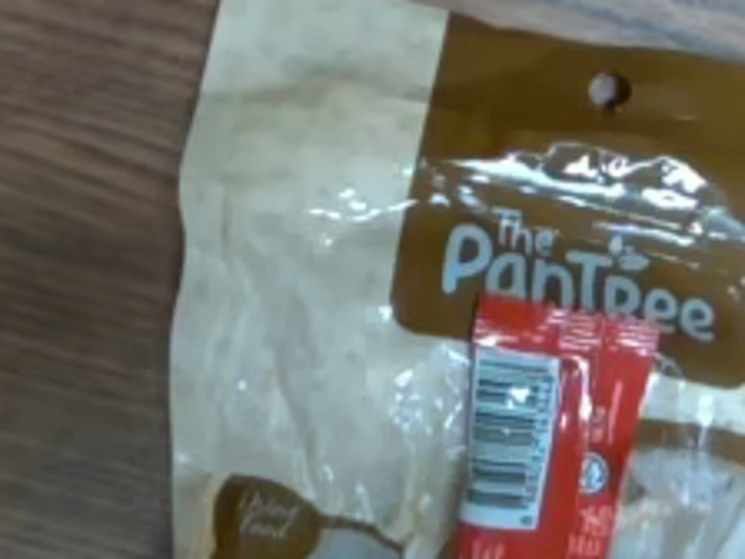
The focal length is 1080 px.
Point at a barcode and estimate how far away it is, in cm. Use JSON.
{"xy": [513, 377], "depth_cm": 19.6}
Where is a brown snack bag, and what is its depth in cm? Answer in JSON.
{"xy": [440, 158], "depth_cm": 20.2}
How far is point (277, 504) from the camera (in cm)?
22.0
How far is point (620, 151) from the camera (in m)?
0.205
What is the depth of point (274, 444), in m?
0.214
